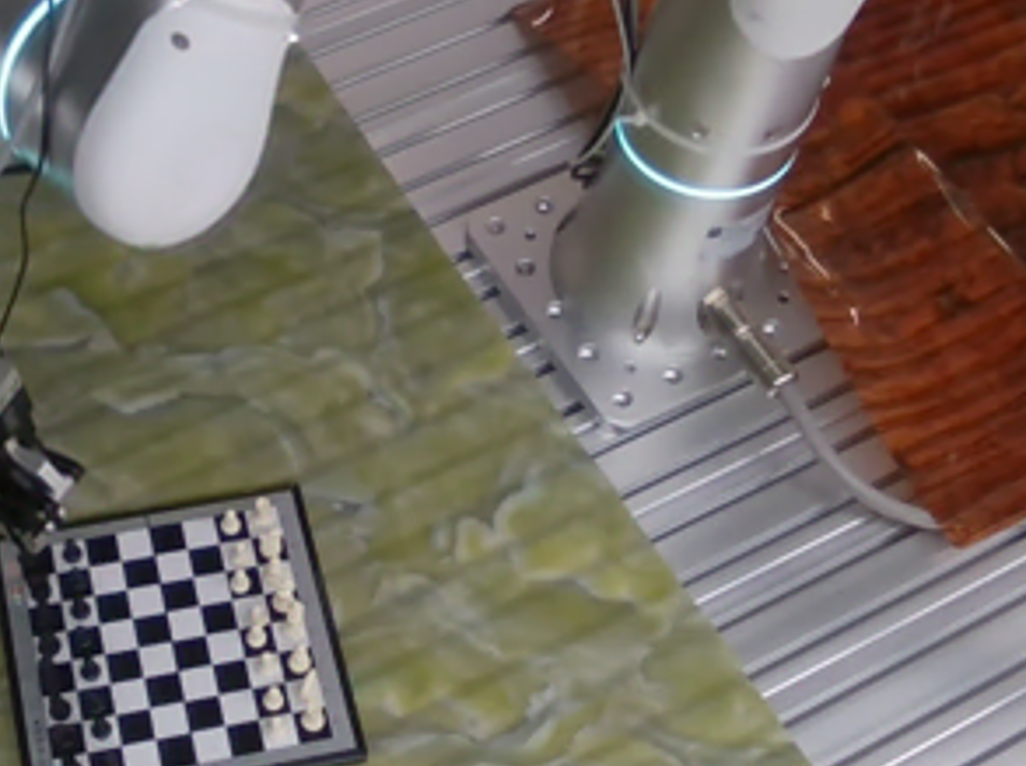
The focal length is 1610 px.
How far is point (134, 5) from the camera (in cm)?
67.5
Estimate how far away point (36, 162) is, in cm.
73.0
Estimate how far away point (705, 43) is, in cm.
98.1
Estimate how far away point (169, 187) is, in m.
0.708
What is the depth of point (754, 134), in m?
1.031
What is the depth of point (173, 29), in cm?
67.1
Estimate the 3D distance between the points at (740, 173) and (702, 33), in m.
0.116
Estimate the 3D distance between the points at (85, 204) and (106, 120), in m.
0.043
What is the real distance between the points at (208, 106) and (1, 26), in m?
0.101
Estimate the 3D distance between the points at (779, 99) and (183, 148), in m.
0.477
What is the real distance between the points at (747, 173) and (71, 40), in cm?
53.8
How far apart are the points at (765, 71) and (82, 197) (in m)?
0.485
